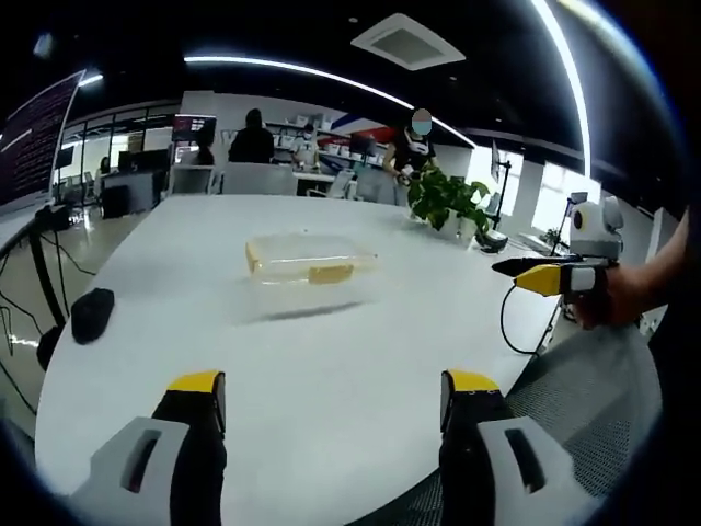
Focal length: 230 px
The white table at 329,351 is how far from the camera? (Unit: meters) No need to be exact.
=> About 0.25 m.
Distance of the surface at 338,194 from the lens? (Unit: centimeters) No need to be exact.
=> It's 314 cm away.
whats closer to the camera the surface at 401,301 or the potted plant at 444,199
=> I'd say the surface at 401,301.
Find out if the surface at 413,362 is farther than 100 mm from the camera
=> yes
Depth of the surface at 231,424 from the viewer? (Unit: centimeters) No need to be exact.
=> That's 14 cm.
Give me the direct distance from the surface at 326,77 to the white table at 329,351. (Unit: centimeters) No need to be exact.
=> I'd say 466 cm.
